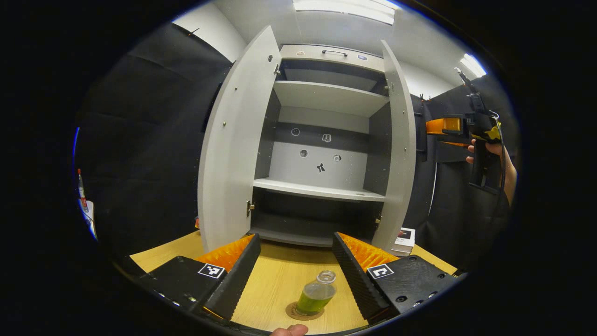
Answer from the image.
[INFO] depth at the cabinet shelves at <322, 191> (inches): 18.2
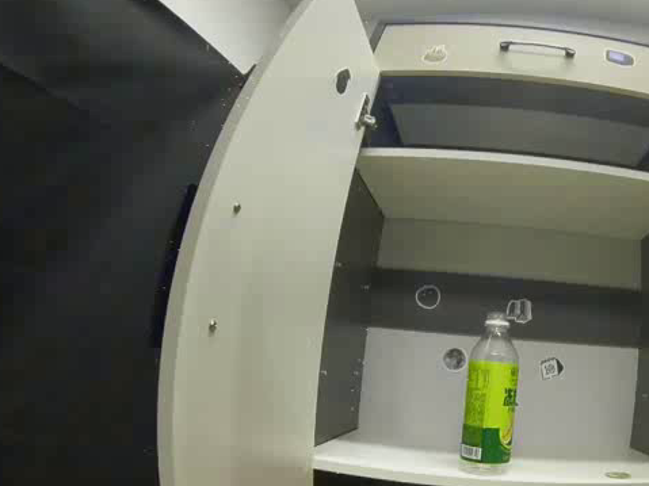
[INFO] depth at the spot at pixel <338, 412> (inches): 22.3
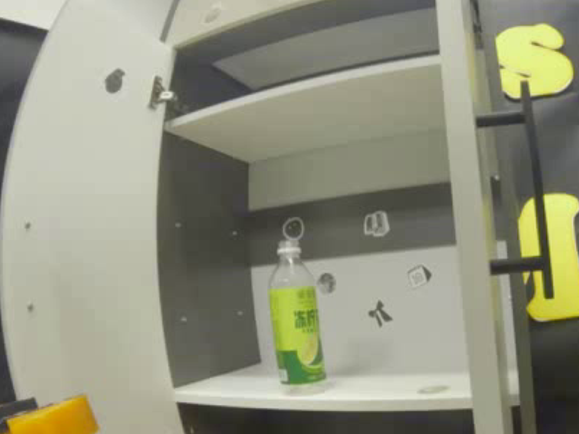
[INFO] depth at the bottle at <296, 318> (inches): 22.5
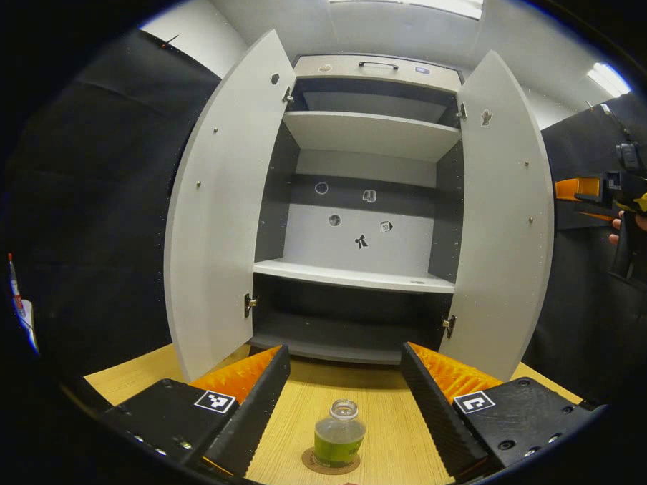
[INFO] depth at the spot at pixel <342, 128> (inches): 21.9
